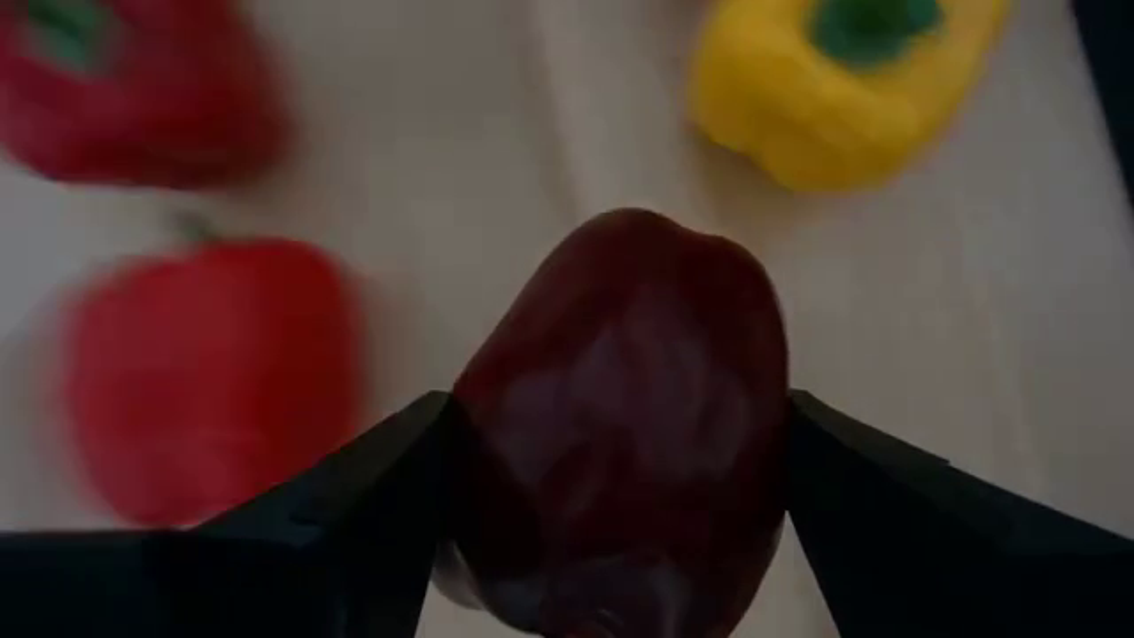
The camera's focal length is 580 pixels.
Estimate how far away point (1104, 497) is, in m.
0.204
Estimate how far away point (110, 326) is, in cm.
14.5
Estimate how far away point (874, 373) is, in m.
0.208
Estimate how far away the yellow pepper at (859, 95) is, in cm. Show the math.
True span ≈ 7.2 cm
Opposite edges: (691, 95), (963, 95)
Span in pixels = 963 − 691 = 272 px
Depth = focal length × true span ÷ span in pixels = 580 × 7.2 ÷ 272 = 15.4 cm
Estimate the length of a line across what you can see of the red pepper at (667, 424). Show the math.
True span ≈ 5.1 cm
Opposite edges: (472, 424), (785, 424)
Span in pixels = 785 − 472 = 313 px
